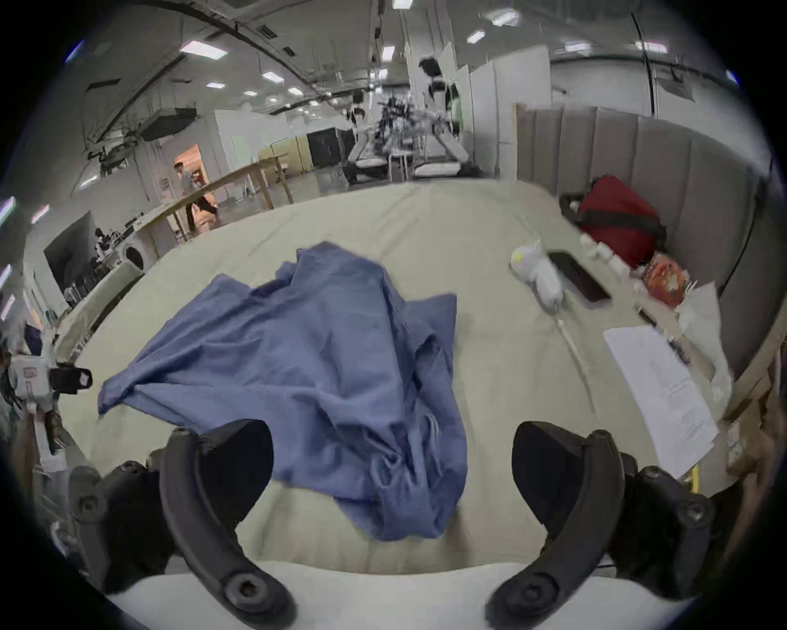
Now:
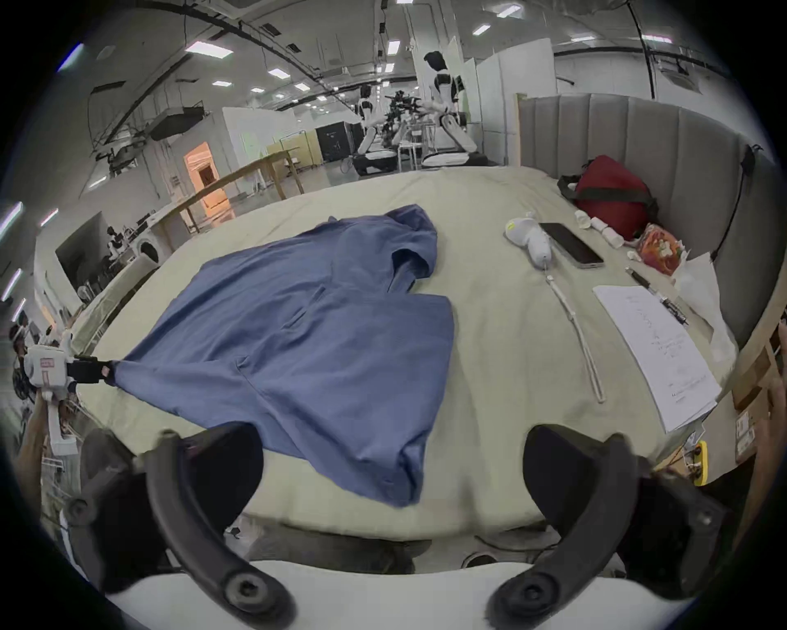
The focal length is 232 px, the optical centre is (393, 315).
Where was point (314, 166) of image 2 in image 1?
[303, 172]
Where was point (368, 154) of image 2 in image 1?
[358, 162]
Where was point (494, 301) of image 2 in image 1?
[504, 354]
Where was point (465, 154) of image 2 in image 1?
[457, 164]
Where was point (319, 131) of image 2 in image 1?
[310, 136]
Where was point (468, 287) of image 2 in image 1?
[475, 336]
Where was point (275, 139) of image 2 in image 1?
[266, 143]
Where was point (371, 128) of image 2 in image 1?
[363, 135]
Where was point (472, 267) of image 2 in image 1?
[477, 309]
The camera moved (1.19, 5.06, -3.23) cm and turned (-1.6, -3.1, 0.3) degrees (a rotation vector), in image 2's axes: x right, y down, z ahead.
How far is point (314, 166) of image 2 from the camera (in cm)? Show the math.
In image 1: (303, 172)
Lens distortion: too large to triangulate
Depth ≈ 613.0 cm
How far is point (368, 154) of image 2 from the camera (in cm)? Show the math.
In image 1: (358, 162)
Lens distortion: too large to triangulate
Depth ≈ 302.0 cm
